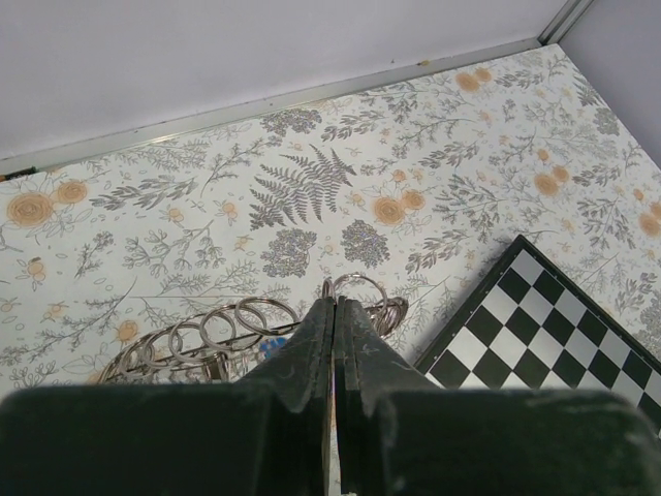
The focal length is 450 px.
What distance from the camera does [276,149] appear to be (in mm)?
555

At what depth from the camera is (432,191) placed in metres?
0.584

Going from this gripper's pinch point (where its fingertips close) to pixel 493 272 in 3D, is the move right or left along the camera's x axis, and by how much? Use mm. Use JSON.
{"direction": "right", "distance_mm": 193}

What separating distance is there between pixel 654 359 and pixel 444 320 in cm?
27.6

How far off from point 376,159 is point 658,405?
453 mm

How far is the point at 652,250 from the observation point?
635 mm

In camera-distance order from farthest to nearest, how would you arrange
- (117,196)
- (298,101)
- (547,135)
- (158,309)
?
(547,135), (298,101), (117,196), (158,309)

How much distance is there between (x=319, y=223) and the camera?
52.4 cm

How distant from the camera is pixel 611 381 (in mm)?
501

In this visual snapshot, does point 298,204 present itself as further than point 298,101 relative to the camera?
No

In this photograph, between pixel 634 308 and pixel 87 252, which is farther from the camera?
pixel 634 308

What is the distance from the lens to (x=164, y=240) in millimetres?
473

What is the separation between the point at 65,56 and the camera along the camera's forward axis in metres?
0.412

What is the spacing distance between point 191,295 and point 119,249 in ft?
0.286

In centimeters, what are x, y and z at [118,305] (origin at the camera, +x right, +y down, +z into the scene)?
(-20.5, 5.6, 43.5)

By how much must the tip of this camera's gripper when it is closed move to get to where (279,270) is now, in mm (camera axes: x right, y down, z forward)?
(-59, 4, 340)

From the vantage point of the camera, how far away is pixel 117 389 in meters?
0.034

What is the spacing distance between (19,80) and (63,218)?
13.2 cm

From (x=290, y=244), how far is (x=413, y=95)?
314 mm

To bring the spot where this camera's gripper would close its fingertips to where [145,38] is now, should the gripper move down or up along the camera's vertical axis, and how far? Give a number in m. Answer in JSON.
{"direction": "up", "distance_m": 0.222}

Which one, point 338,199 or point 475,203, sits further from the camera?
point 475,203

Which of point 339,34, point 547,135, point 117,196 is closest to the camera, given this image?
point 117,196

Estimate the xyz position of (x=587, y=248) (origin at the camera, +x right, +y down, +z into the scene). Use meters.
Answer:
(0.361, 0.001, 0.606)

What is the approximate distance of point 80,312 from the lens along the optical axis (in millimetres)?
425

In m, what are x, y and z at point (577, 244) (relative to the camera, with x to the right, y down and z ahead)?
(0.347, -0.005, 0.606)

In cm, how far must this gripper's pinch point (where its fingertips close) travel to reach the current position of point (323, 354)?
5.7

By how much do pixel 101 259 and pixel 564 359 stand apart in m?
0.515
